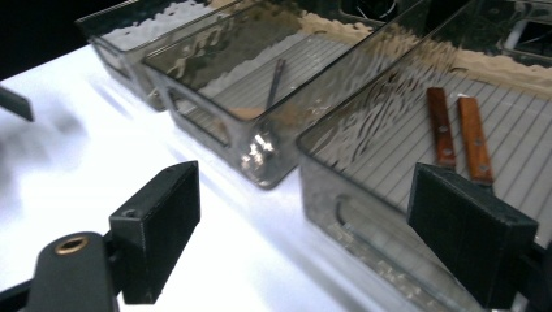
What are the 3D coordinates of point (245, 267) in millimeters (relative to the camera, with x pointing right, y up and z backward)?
(-21, -76, -193)

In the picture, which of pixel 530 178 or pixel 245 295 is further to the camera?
pixel 530 178

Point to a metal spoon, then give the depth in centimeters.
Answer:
(276, 82), 33.3 centimeters

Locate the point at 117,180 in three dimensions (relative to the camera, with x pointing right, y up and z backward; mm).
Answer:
(-149, -23, -266)

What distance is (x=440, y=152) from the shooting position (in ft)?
0.740

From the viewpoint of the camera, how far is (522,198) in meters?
0.199

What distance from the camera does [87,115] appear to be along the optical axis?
35.0cm

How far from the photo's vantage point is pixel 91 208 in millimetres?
247

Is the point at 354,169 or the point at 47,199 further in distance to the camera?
the point at 47,199

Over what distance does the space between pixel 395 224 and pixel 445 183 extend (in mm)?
57

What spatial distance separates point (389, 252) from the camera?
0.495ft

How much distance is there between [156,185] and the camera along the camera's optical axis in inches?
3.05

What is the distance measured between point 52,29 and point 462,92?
0.754 metres

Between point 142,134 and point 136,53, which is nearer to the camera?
point 136,53

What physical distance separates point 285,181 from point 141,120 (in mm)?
197

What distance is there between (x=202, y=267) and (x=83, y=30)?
0.342 metres

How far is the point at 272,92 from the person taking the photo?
32.1 cm

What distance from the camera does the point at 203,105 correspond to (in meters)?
0.209
